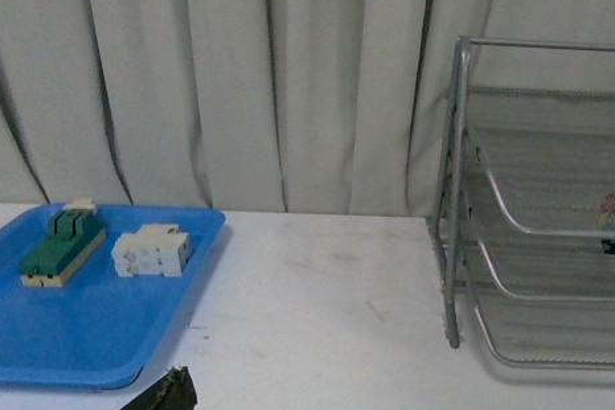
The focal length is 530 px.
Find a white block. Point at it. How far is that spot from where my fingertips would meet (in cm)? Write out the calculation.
Where the fingertips would meet: pixel (397, 375), depth ≈ 10.2 cm
White block: pixel (148, 254), depth ≈ 60.5 cm
Ahead = object depth − fingertip depth = 60.5 − 10.2 = 50.3 cm
Right of the fingertips ≈ -24.1 cm
Down from the fingertips ≈ -3.3 cm
Distance = √(ahead² + right² + down²) = √(50.3² + (-24.1)² + (-3.3)²) = 55.9 cm
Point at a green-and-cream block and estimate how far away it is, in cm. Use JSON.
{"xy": [61, 247], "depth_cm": 61.2}
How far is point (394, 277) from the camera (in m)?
0.620
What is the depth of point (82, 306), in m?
0.559
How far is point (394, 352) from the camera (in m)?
0.504
